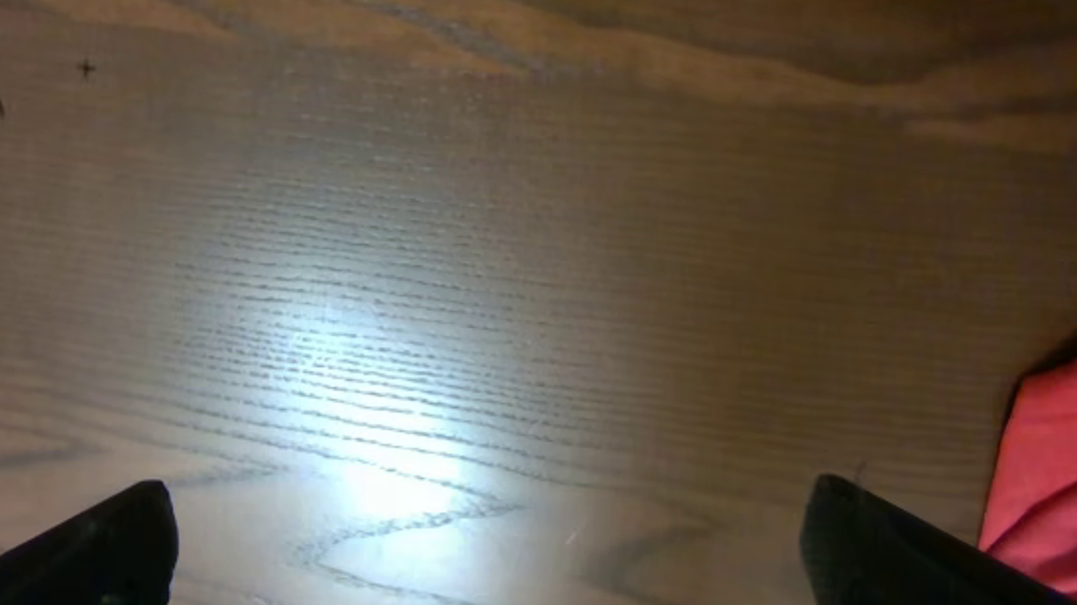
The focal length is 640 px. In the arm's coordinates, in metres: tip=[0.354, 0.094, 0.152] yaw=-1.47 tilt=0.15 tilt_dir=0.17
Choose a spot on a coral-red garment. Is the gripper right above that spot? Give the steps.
Coral-red garment: at (1050, 519)
Going straight down, the gripper lands at: (490, 271)
Offset right in the picture ≈ 0.242 m
Offset up in the picture ≈ -0.105 m
Picture right, in the arm's axes = (cos(yaw), sin(yaw)) = (cos(-1.47), sin(-1.47)) = (0.101, -0.995)
Picture up, in the arm's axes = (-sin(yaw), cos(yaw)) = (0.995, 0.101)
Move = offset right × picture right + offset up × picture up = 0.242 × (0.101, -0.995) + (-0.105) × (0.995, 0.101) = (-0.080, -0.251) m
Goal = tip + move = (0.354, 0.094) + (-0.080, -0.251) = (0.274, -0.157) m
Distance to move = √((-0.080)² + (-0.251)²) = 0.263 m
Lined up (within 0.02 m)? 0.263 ≥ 0.02, so no
